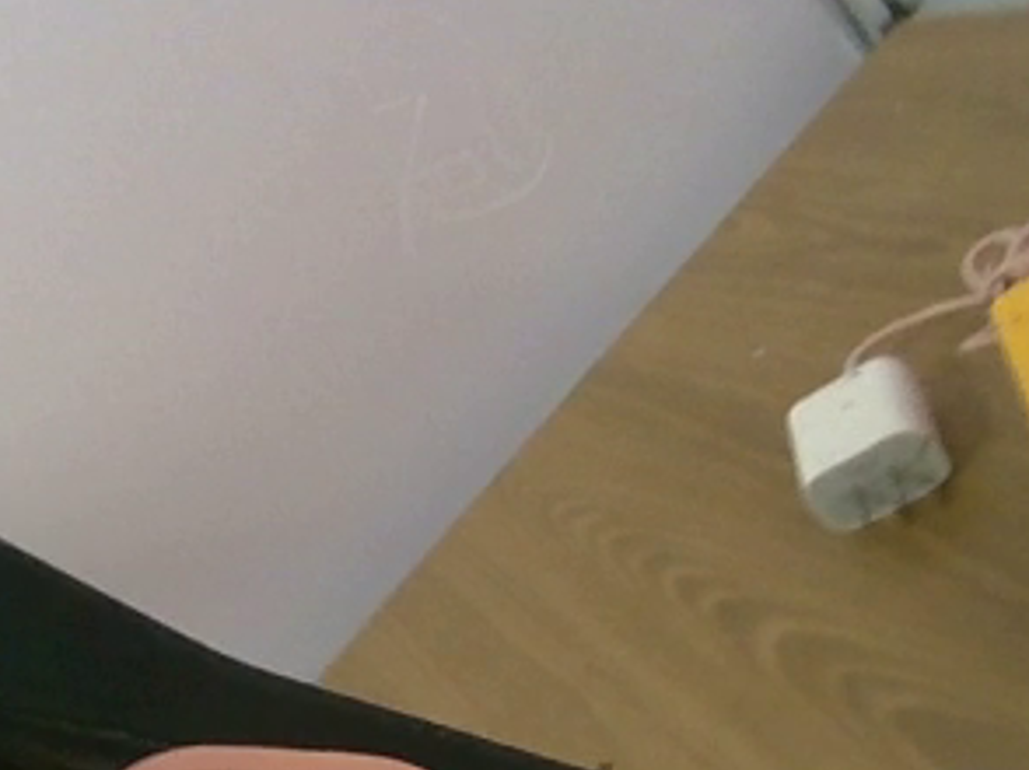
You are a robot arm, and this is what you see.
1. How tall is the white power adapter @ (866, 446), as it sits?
2.8 cm.
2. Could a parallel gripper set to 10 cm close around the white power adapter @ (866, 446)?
Yes.
